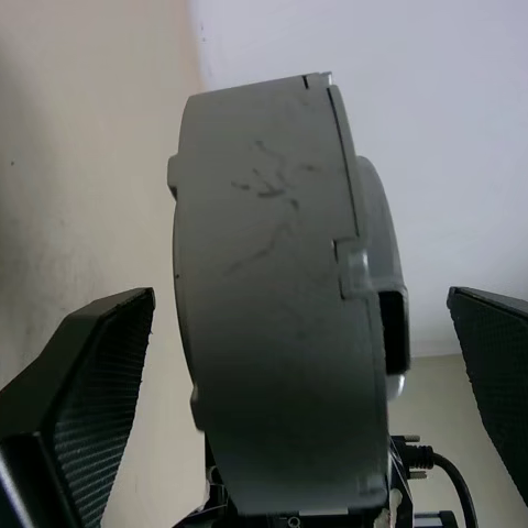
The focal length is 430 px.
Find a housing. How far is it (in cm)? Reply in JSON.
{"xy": [266, 286], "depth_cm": 7.5}
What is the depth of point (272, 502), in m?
0.081
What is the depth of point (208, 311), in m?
0.074
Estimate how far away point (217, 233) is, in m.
0.078
